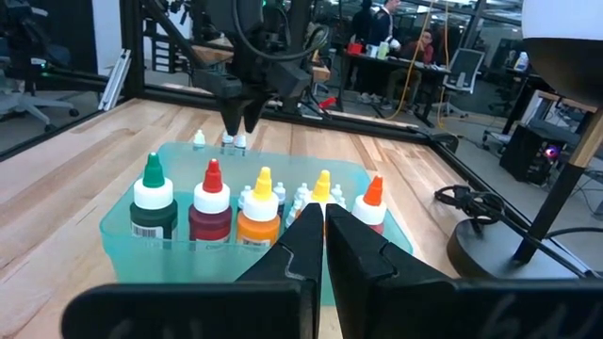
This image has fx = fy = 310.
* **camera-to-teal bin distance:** 219 mm
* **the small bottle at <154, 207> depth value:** 216 mm
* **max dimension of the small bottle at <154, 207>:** 61 mm
